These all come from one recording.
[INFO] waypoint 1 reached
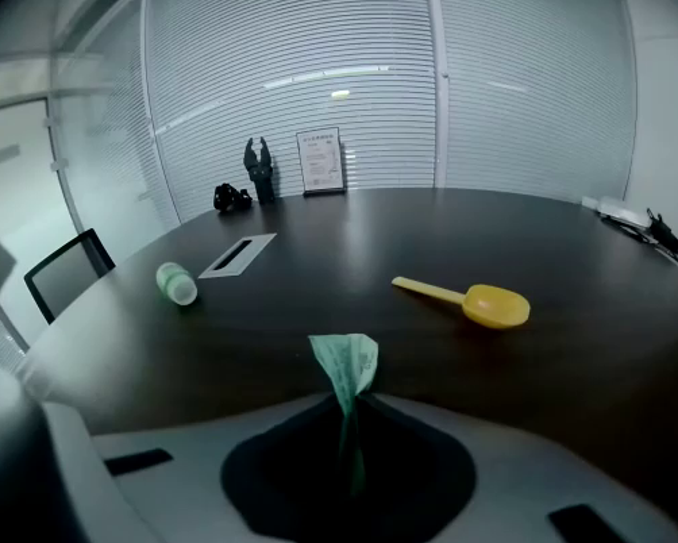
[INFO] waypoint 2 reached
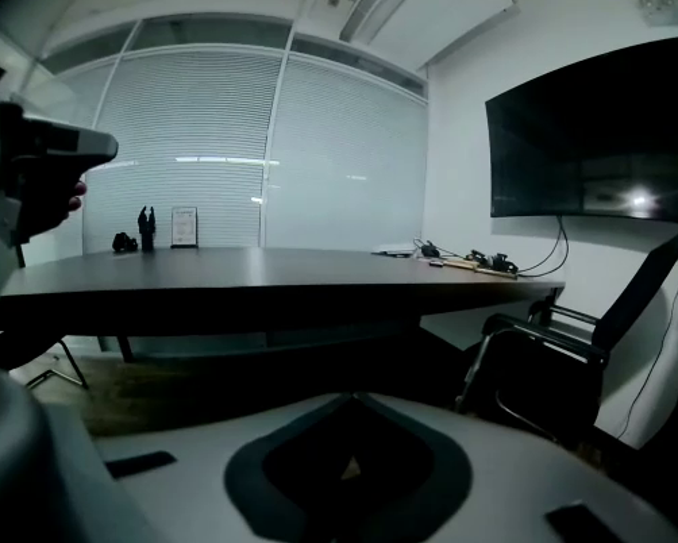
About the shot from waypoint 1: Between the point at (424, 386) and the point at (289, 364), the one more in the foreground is the point at (424, 386).
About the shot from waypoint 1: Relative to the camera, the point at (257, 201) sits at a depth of 84.5 cm.
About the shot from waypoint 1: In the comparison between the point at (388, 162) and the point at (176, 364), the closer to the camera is the point at (176, 364).
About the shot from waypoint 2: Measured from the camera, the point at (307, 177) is 132.7 cm away.
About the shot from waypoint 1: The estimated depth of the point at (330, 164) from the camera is 71.3 cm.
